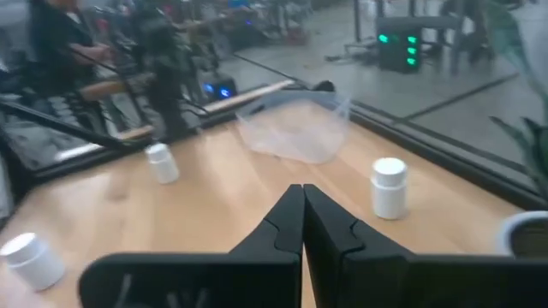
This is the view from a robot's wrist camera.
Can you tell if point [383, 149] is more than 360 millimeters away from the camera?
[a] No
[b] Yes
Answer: b
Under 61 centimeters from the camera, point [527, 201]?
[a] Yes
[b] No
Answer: a
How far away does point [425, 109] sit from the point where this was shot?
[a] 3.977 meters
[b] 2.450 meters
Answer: b
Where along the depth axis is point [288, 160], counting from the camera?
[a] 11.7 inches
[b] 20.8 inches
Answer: b
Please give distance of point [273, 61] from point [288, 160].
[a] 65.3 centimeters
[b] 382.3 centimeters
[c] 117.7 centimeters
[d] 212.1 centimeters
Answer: b
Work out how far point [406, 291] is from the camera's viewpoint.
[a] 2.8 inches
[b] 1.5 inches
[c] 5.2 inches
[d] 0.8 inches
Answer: b
